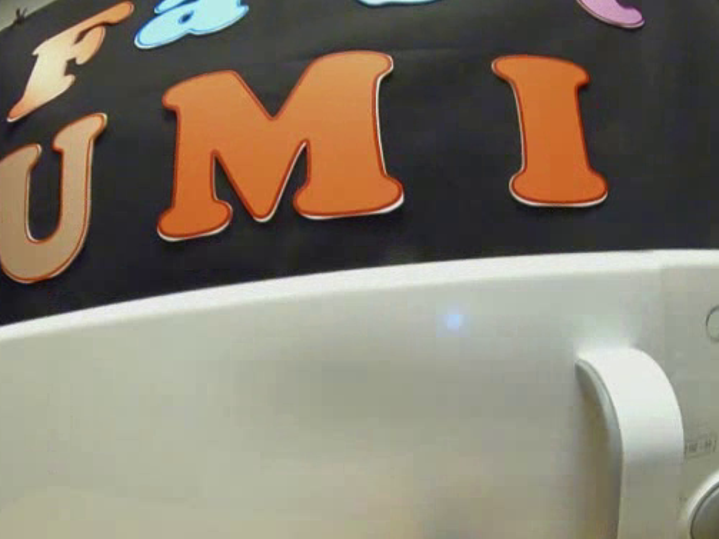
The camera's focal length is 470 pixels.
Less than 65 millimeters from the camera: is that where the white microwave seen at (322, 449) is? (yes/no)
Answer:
no
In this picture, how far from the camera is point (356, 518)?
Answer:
roughly 133 millimeters
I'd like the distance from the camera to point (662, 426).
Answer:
roughly 107 millimeters
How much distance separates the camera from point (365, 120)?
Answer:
roughly 645 millimeters
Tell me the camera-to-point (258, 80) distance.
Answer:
roughly 667 millimeters
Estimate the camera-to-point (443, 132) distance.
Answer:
roughly 632 millimeters
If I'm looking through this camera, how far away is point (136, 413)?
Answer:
roughly 143 millimeters
